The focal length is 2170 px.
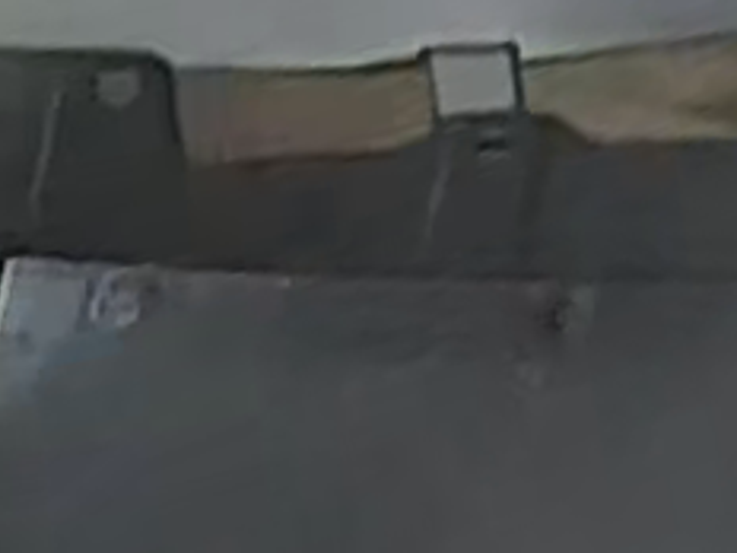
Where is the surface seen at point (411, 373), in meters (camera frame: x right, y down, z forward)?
(0.016, 0.036, 0.814)

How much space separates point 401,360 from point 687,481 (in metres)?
0.151

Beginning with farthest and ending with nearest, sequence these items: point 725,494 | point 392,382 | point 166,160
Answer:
point 725,494 → point 392,382 → point 166,160

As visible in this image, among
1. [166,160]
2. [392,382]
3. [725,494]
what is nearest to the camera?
[166,160]

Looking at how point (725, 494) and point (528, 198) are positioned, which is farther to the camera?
point (725, 494)

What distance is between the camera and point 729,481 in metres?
0.900

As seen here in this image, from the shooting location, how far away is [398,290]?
79.5cm

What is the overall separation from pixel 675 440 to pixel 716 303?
0.220 feet

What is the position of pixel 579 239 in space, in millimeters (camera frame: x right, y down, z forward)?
(77, -14, 809)

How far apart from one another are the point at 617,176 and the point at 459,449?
125 millimetres

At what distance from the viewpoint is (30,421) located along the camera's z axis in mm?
762

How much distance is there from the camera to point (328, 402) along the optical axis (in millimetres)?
806

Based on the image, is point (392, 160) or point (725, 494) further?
point (725, 494)

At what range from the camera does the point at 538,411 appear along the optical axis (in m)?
0.846

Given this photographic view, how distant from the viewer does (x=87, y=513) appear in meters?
0.787

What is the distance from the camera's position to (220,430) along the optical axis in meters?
0.794

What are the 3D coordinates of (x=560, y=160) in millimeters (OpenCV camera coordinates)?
(69, -42, 787)

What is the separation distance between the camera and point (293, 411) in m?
0.803

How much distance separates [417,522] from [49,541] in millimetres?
148

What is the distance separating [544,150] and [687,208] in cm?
6.5

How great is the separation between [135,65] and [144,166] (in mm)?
36

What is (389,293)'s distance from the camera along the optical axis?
794 mm
